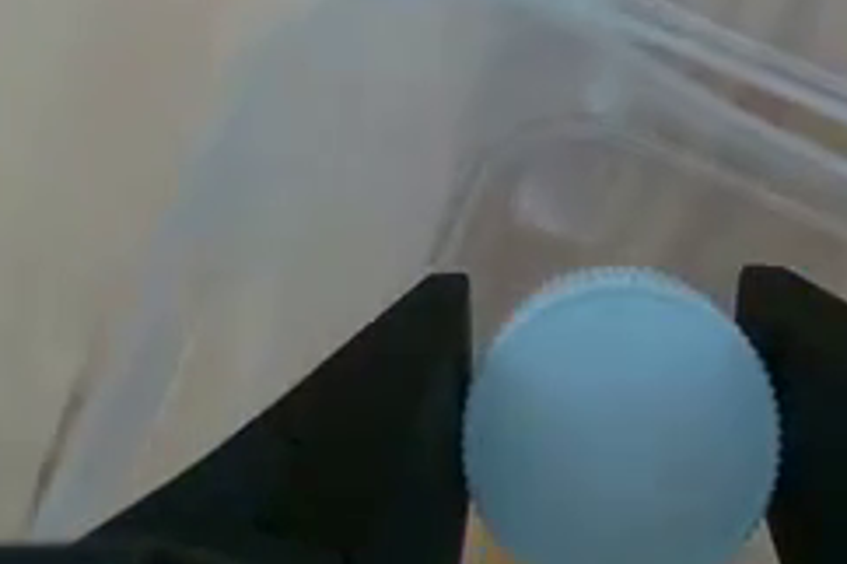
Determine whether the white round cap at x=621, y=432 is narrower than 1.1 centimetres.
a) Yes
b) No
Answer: b)
